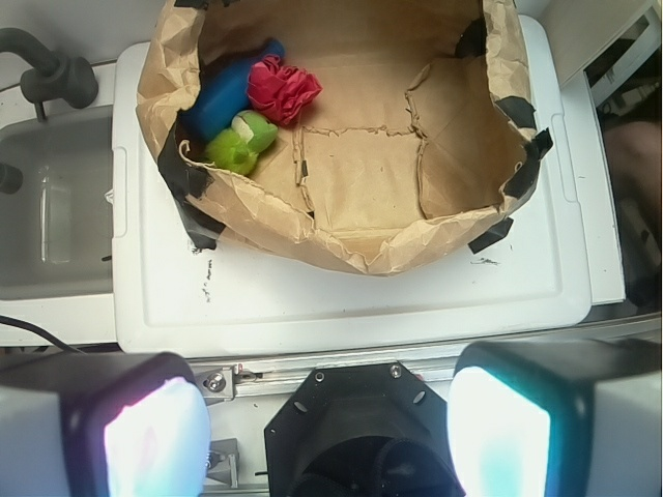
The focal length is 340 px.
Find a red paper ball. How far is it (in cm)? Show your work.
Location: (282, 89)
Endpoints: (251, 68), (304, 106)
Size in pixels = √((304 − 251)² + (106 − 68)²) = 65 px
Actual size ≈ 4.9 cm
Depth = focal length × actual size / size in pixels = 340 × 4.9 / 65 = 25.6 cm
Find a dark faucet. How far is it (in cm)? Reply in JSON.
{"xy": [47, 68], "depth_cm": 28.0}
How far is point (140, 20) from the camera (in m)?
0.29
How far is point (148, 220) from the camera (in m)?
0.30
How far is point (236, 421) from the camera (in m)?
0.28
